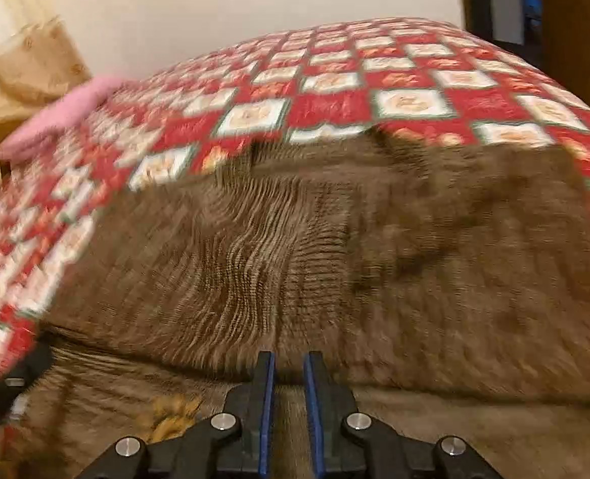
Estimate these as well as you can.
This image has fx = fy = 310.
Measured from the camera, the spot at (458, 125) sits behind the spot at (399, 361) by 14 cm.
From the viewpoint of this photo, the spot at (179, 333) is 17 cm away.
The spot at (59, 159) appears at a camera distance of 64 cm.
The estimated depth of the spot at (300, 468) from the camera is 10 cm.
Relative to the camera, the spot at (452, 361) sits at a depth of 12 cm.
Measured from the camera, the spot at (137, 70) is 163 cm away.
